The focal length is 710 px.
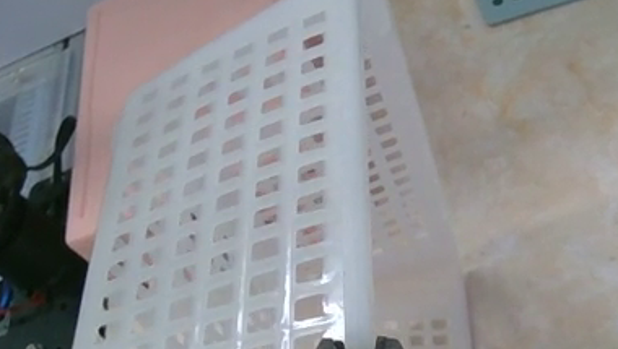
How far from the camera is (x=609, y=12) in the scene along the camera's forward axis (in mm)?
506

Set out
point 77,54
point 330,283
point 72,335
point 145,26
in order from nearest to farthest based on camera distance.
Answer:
point 330,283 → point 72,335 → point 145,26 → point 77,54

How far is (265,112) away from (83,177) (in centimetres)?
34.7

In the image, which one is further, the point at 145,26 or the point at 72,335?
the point at 145,26

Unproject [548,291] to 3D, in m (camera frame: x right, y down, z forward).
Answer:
(0.144, 0.070, 0.404)

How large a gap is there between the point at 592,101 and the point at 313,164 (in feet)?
1.127

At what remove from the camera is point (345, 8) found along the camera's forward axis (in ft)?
0.684

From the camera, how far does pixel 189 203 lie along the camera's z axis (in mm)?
211

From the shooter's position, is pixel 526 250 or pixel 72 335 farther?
pixel 72 335

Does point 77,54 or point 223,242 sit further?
point 77,54

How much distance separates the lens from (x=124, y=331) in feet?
0.645

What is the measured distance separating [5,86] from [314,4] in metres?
0.675

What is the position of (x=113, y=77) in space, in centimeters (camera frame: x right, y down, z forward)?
(-15.2, -7.5, 58.6)

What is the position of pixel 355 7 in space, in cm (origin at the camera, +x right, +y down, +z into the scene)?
(1.4, -4.7, 20.7)

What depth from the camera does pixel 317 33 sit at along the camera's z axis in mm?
214

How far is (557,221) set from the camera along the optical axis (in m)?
0.429

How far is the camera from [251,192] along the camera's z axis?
0.198m

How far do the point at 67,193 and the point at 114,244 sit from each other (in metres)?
0.443

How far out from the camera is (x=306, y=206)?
0.613 feet

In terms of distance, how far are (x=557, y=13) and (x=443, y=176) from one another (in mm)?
157

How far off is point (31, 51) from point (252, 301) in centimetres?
73.2

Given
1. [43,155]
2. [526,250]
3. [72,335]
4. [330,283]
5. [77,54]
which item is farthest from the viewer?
[77,54]

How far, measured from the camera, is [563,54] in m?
0.502
